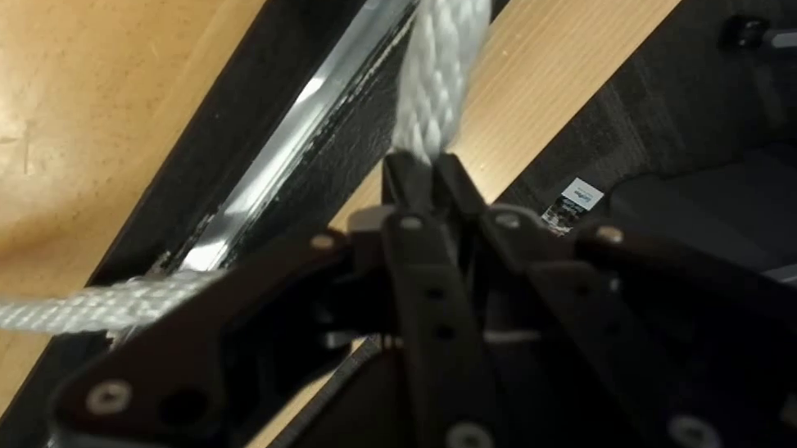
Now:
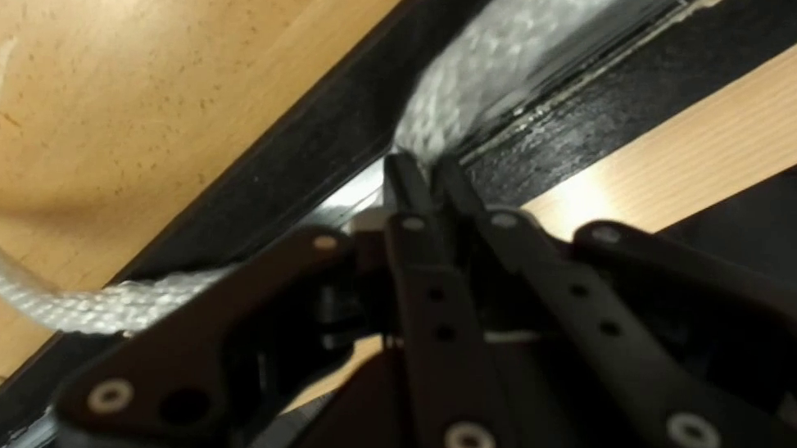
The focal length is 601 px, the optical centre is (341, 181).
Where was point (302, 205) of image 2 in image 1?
[260, 133]
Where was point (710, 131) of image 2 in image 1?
[564, 36]
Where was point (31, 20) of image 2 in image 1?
out of view
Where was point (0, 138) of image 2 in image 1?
out of view
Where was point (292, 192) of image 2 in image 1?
[250, 123]
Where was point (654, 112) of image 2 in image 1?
out of view
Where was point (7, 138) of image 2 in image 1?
out of view
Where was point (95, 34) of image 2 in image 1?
[42, 55]
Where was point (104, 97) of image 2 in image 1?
[55, 118]
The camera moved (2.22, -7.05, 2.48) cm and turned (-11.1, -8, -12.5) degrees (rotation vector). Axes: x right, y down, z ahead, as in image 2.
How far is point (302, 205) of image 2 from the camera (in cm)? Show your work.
Match in image 1: (260, 133)
Lens distortion: small
Corrected for the turn = (260, 133) rotated by (11.1, 8, 12.5) degrees = (368, 6)
Disparity in y = 6 - 205 = -199 px
Pixels from centre = 6 - 181 = -175 px
Depth = (focal length * move down - pixels from centre * move ahead) / disparity = (601 * (-7.05) - (-175) * 2.48) / (-199) = (-4237.05 - (-434)) / (-199) = -3803.05 / (-199) = 19.1 cm
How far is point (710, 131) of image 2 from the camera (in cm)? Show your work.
Match in image 1: (564, 36)
Lens distortion: small
Corrected for the turn = (564, 36) rotated by (11.1, 8, 12.5) degrees = (728, -39)
Disparity in y = -39 - 131 = -170 px
Pixels from centre = -39 - 181 = -220 px
Depth = (focal length * move down - pixels from centre * move ahead) / disparity = (601 * (-7.05) - (-220) * 2.48) / (-170) = (-4237.05 - (-545.6)) / (-170) = -3691.45 / (-170) = 21.7 cm
